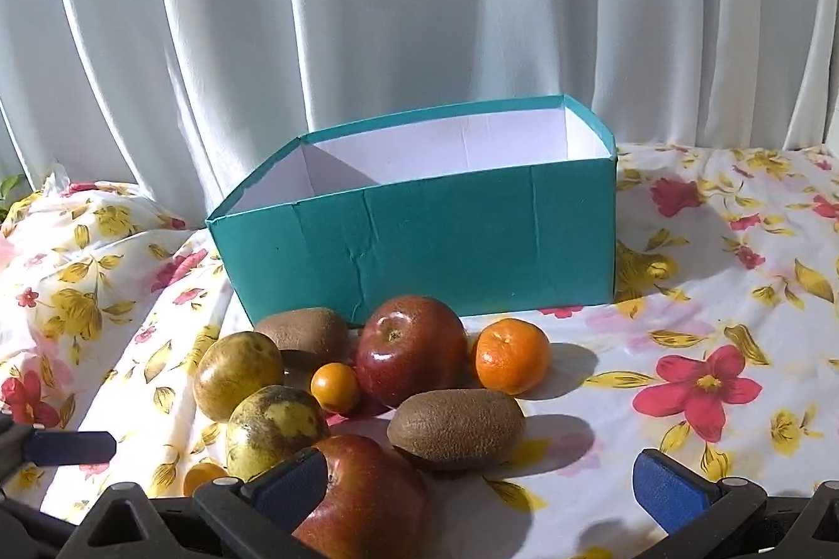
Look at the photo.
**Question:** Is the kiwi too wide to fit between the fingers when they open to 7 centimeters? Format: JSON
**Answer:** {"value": false}

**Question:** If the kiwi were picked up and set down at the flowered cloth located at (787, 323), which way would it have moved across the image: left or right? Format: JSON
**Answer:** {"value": "right"}

